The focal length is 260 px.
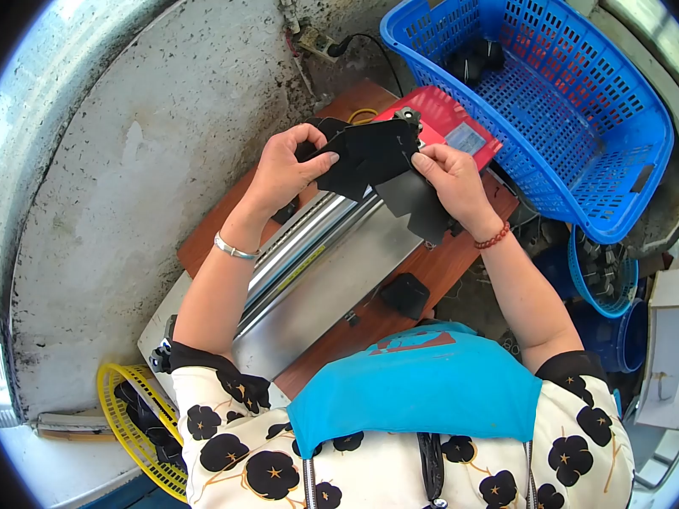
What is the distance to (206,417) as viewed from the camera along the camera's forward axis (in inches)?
7.65

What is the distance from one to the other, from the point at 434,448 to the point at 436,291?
47.8 cm

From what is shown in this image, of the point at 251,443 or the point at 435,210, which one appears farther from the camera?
the point at 435,210

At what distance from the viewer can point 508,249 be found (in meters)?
0.258

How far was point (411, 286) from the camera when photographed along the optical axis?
22.66 inches

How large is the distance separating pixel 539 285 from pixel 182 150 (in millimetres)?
721

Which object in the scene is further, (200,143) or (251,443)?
(200,143)

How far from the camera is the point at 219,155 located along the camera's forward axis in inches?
23.75

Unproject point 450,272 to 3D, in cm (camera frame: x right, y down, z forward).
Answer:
(27.0, 4.2, 59.3)

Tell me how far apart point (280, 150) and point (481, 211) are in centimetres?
23.3

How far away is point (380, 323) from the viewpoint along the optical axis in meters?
0.582

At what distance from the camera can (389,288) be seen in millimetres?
591

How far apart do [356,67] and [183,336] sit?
87.0cm

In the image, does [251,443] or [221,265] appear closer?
[251,443]

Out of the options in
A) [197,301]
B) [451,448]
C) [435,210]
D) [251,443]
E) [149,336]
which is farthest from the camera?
[149,336]

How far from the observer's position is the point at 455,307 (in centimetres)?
129.4

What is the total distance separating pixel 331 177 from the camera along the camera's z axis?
32.0 centimetres

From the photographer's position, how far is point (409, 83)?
2.654ft

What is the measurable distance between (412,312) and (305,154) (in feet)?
1.351

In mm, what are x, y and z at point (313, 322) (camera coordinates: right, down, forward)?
(-57, 149, 555)

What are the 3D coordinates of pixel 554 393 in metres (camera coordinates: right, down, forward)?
(0.185, 0.122, 0.144)

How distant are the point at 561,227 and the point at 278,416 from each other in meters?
1.785

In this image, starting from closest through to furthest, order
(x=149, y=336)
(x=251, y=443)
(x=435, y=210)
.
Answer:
(x=251, y=443)
(x=435, y=210)
(x=149, y=336)
